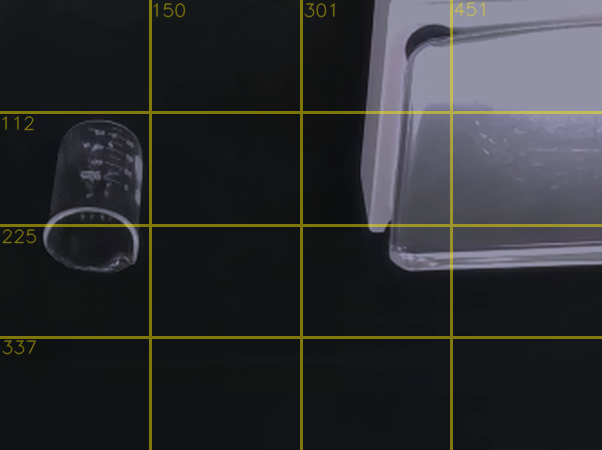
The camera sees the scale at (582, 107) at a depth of 55.8 centimetres.
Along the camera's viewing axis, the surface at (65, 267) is 72.7 centimetres out.
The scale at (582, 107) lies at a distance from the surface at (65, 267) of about 34.9 centimetres.
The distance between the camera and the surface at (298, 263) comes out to 73.6 centimetres.
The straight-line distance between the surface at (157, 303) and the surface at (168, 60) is 20.5 centimetres.
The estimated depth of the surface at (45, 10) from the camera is 58.6 centimetres.
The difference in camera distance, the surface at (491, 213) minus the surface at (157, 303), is -15.0 centimetres.
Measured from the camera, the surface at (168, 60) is 61.4 centimetres away.
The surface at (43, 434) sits 86.3 centimetres from the camera.
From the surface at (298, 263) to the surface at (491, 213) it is 16.9 centimetres.
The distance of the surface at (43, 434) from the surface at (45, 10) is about 40.2 centimetres.
